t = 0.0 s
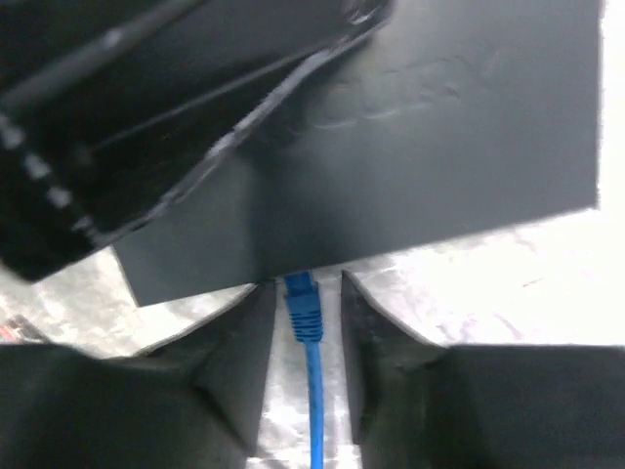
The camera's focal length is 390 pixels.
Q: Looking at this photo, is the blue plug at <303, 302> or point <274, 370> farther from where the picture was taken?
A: point <274, 370>
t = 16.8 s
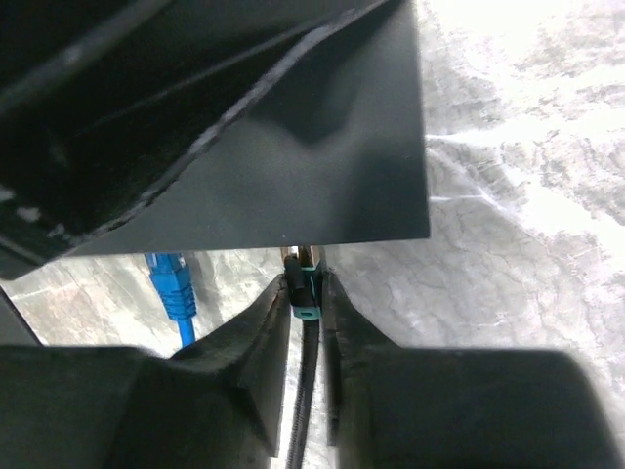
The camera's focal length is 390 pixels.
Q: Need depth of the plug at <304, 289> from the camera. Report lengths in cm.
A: 13.2 centimeters
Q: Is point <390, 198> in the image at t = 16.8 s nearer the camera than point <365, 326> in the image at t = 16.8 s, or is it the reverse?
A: point <365, 326> in the image at t = 16.8 s
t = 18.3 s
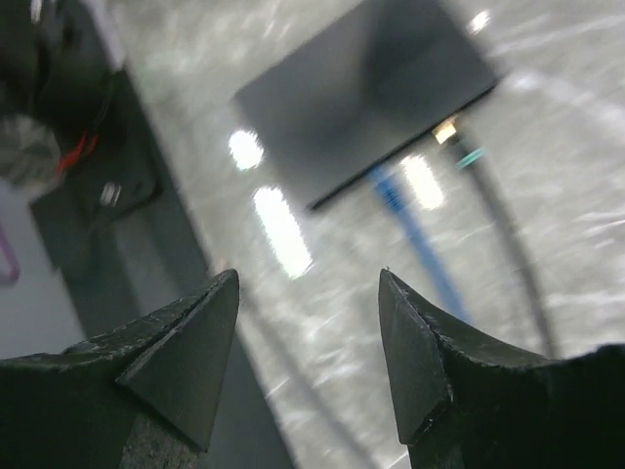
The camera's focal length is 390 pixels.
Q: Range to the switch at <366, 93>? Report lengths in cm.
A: 26.0 centimeters
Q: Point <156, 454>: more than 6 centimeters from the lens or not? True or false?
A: true
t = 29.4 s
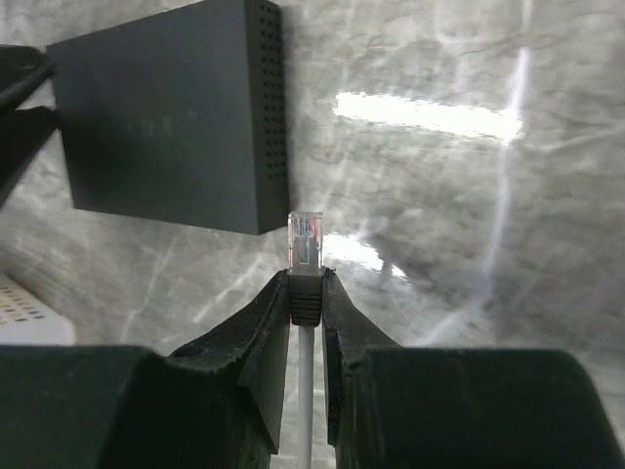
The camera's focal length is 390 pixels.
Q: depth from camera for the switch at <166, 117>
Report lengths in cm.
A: 18.6 centimeters
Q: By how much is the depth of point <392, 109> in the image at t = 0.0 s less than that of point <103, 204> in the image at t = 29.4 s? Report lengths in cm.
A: 13.0 centimeters
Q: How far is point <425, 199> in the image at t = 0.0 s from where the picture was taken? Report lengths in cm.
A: 11.1 centimeters
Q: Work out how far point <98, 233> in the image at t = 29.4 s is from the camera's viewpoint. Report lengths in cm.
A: 28.8 centimeters
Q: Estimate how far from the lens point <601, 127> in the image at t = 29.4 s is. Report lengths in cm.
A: 12.1 centimeters
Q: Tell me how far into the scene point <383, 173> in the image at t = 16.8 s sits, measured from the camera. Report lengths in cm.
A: 10.9 centimeters
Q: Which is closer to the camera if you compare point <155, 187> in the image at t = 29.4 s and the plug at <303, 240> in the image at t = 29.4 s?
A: the plug at <303, 240> in the image at t = 29.4 s
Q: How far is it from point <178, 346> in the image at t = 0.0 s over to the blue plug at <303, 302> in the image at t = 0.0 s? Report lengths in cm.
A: 6.9 centimeters
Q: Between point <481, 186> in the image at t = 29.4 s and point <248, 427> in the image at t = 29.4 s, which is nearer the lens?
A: point <248, 427> in the image at t = 29.4 s
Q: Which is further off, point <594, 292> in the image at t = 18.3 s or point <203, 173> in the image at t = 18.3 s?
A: point <203, 173> in the image at t = 18.3 s
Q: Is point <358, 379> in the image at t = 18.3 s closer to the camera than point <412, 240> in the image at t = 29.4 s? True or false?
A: false
